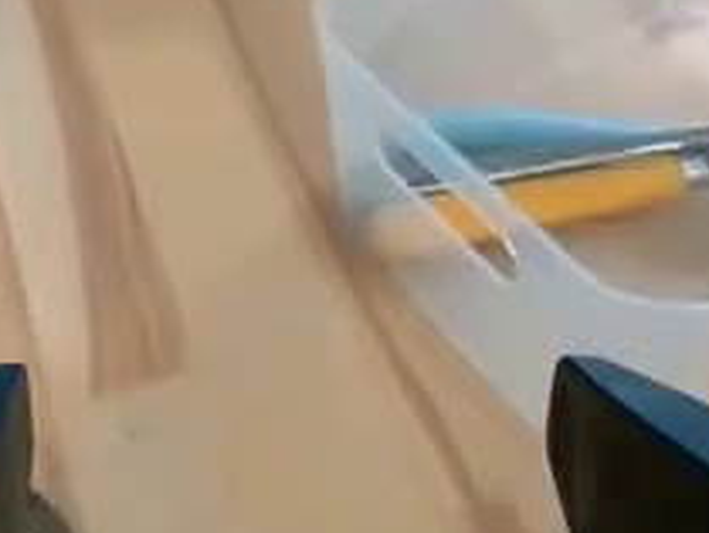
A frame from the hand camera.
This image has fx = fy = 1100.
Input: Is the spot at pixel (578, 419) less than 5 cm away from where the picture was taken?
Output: No.
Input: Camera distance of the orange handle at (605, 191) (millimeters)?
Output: ~359 mm.
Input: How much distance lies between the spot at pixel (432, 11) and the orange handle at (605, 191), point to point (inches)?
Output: ~4.4 in.
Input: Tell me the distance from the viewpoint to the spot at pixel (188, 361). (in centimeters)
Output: ~32.7 cm.
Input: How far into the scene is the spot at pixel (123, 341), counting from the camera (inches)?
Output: ~13.0 in.
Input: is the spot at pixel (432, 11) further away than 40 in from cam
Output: No.
